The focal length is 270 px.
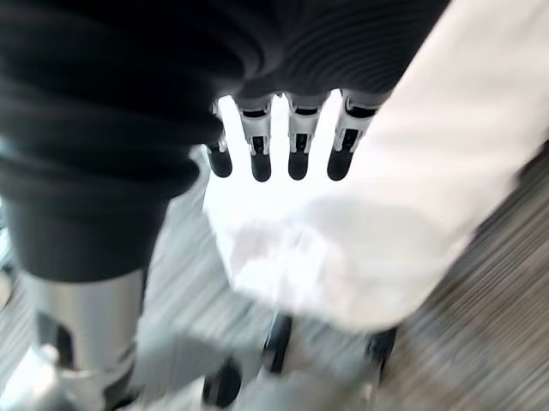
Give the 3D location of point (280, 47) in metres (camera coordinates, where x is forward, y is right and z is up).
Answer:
(0.063, 0.004, 0.040)

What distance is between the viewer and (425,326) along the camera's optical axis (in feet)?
1.911

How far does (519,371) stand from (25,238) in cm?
76.8

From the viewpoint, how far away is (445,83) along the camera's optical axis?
25.0 cm

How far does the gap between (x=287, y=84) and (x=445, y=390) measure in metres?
0.733

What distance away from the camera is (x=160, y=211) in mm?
78

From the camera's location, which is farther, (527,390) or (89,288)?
(527,390)

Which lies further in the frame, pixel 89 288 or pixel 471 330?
pixel 471 330

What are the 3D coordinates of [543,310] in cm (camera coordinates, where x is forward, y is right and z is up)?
(49.8, 52.7, -17.2)

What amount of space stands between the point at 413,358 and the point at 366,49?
0.700 metres

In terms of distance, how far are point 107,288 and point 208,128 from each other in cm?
5.9

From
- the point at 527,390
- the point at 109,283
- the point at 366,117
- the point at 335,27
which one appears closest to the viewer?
the point at 335,27

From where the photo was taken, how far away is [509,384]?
0.518 meters

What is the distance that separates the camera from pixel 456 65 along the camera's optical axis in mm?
244

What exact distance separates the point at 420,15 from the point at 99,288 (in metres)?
0.111

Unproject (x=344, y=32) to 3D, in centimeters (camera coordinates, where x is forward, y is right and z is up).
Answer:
(6.2, 1.9, 4.2)

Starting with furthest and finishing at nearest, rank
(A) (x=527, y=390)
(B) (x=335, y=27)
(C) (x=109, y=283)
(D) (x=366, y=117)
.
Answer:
(A) (x=527, y=390), (D) (x=366, y=117), (C) (x=109, y=283), (B) (x=335, y=27)

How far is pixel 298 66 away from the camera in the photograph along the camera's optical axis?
70 millimetres

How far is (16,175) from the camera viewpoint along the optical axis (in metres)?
0.059

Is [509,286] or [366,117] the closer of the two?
[366,117]

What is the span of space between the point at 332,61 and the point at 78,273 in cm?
9.0

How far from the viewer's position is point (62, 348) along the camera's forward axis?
0.307ft

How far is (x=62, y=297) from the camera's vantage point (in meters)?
0.082
